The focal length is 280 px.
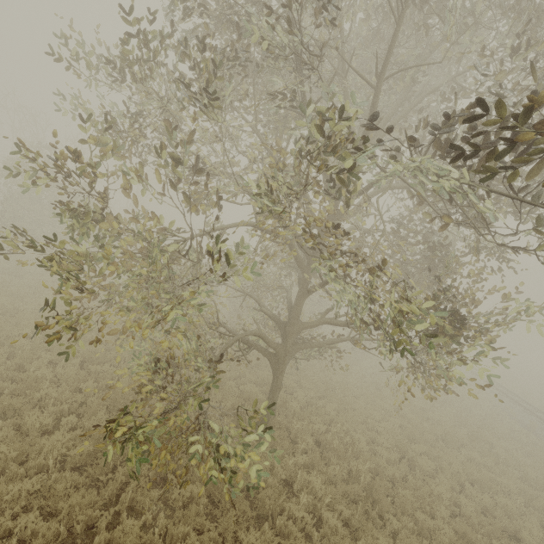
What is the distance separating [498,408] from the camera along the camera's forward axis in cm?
1960

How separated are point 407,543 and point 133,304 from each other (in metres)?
8.68

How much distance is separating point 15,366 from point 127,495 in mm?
6124

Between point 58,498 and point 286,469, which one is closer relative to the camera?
point 58,498

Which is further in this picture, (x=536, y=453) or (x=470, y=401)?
(x=470, y=401)

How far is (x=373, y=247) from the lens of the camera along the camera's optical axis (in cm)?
1037

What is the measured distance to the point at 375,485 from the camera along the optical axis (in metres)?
8.49

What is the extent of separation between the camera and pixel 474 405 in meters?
18.7

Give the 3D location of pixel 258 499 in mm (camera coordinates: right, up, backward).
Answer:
(-352, -6028, -7288)

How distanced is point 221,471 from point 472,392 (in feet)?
81.7

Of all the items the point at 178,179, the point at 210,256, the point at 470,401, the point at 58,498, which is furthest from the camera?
the point at 470,401

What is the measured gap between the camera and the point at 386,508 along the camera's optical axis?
26.0 feet

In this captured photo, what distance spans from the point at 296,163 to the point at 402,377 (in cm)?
697

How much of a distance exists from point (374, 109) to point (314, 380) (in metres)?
12.8

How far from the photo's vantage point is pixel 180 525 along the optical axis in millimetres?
5910

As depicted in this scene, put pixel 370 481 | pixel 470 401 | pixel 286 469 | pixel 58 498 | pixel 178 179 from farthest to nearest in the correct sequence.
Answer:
pixel 470 401 > pixel 370 481 > pixel 286 469 > pixel 58 498 > pixel 178 179

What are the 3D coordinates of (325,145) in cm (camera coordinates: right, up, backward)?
(70, 163, -357)

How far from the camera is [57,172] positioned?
456cm

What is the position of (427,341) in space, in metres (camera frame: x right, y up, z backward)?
(3.48, -1.56, -6.16)

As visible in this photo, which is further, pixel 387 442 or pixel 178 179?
pixel 387 442
